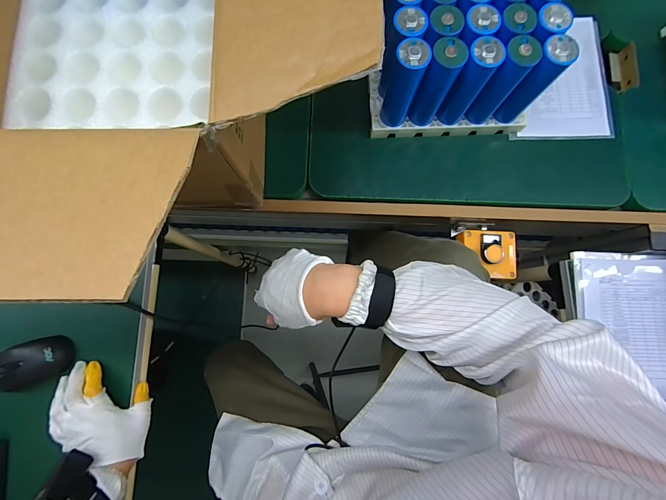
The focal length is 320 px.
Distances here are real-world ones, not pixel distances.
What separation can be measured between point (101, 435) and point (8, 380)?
190 millimetres

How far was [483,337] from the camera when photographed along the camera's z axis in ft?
1.076

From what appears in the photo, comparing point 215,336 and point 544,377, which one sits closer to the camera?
point 544,377

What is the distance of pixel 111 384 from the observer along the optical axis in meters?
0.487

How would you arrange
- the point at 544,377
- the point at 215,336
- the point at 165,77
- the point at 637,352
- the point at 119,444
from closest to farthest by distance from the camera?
the point at 544,377, the point at 165,77, the point at 119,444, the point at 637,352, the point at 215,336

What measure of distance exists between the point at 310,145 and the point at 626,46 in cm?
55.9

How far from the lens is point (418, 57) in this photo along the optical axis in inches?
14.42

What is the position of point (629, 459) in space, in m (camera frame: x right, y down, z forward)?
(0.205, 0.145, 0.221)

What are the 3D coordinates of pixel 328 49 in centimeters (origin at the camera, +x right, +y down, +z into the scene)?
(-0.3, -14.3, 22.9)

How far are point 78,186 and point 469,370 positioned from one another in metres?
0.396

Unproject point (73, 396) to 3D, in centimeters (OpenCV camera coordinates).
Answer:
(-37.3, 21.1, 46.1)

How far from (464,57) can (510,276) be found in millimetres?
315

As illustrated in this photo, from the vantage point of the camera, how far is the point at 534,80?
1.338 feet

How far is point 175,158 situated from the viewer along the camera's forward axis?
0.235 meters

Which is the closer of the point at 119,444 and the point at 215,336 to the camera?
the point at 119,444

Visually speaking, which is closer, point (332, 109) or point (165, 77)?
point (165, 77)

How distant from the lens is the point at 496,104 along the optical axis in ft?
1.472

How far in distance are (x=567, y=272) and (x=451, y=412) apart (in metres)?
0.315

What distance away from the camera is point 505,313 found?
1.109 feet

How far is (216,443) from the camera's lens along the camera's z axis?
603 millimetres

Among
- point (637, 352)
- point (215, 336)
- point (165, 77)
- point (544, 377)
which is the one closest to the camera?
point (544, 377)

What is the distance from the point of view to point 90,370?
1.582 ft

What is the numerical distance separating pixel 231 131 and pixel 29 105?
278 millimetres
